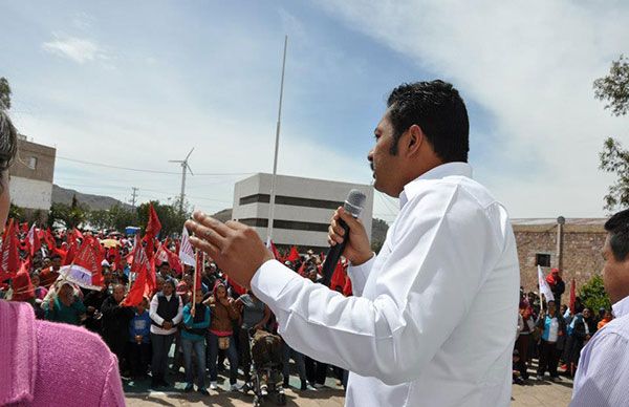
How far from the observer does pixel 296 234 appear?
62.6 metres

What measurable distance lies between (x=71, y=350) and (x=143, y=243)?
36.0 feet

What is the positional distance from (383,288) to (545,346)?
12167 mm

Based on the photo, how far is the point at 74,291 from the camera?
26.9 ft

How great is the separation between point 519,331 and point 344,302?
11215 mm

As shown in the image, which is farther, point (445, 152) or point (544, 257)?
point (544, 257)

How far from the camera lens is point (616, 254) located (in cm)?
227

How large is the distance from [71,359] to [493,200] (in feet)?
3.64

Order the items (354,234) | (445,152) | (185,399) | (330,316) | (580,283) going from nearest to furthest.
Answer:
(330,316), (445,152), (354,234), (185,399), (580,283)

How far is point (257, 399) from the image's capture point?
7.83 m

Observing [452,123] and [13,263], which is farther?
[13,263]

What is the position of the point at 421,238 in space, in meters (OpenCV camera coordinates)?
(0.27, 0.09, 1.21)

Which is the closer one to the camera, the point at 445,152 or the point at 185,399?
the point at 445,152

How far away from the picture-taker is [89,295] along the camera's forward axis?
8875mm

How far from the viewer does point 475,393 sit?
134cm

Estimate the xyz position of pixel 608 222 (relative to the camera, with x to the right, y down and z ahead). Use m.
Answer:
(1.49, 0.10, 2.45)

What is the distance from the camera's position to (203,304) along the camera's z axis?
877 centimetres

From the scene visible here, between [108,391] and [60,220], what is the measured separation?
57658 mm

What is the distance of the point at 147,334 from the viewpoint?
869 cm

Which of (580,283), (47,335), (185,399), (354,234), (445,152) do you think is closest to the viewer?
(47,335)

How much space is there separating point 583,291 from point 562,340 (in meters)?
8.33

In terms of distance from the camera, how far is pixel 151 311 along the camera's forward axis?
8.47 metres

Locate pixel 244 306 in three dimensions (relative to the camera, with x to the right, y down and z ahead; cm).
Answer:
(-130, 193, 905)
